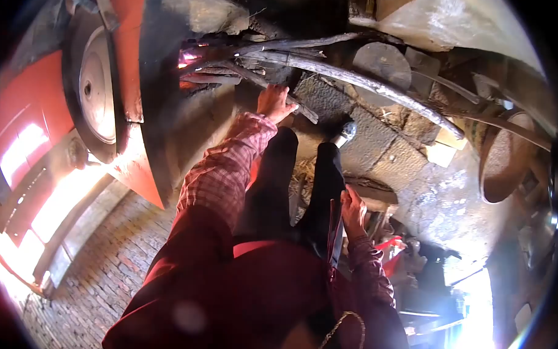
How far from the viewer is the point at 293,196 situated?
116.6 centimetres

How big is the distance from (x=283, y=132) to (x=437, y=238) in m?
1.510

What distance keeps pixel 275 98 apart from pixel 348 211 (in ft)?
1.122

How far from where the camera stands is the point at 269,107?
417 millimetres

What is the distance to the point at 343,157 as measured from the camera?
103.0cm

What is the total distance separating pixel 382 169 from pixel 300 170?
1.607 ft

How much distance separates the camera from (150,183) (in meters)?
0.509

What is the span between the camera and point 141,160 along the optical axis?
0.461 metres

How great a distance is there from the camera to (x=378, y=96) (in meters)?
0.545

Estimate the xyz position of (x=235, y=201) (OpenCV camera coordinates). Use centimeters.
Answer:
(-6.8, 4.1, 28.8)

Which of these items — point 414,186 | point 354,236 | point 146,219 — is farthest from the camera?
point 146,219

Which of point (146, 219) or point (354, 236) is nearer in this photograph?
point (354, 236)

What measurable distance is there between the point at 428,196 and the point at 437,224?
0.308 meters

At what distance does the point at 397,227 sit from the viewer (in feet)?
3.845

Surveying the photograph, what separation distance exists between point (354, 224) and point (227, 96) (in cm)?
72.6

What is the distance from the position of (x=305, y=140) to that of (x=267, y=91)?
0.630 metres

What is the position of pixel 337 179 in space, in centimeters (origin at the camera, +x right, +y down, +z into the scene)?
(22.1, 1.7, 69.8)

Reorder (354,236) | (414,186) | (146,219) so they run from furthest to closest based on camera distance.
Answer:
(146,219) → (414,186) → (354,236)

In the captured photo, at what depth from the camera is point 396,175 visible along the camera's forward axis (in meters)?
0.975

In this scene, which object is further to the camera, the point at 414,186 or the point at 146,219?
the point at 146,219

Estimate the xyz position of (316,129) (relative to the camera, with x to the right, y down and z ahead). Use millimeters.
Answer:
(202, -243, 981)

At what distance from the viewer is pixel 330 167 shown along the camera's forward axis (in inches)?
29.17
